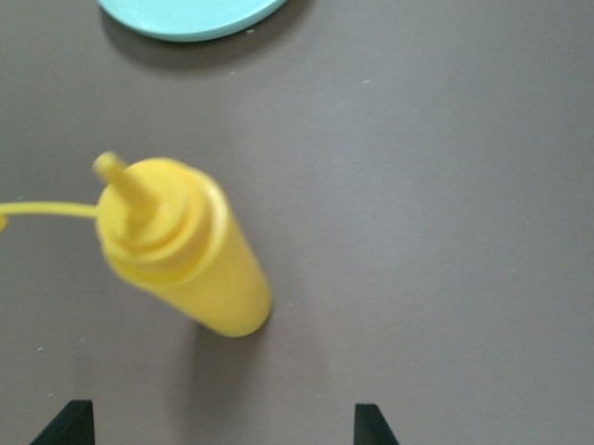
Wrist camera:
<question>What planar nudge makes the fingers point straight at the round mint-green plate at (177, 8), in centimeters? Roughly is fine.</question>
<answer>Left by 5 cm, then up by 24 cm.</answer>
<question>Tool tip moves 55 cm along its heading. Still short of the round mint-green plate at (177, 8) afterwards?</question>
<answer>No.</answer>
<question>In the gripper's frame of reference, is the yellow squeeze bottle at (169, 233) up or down from the jaws' axis, and how much, in centimeters? Roughly is fine.</question>
<answer>Up by 7 cm.</answer>
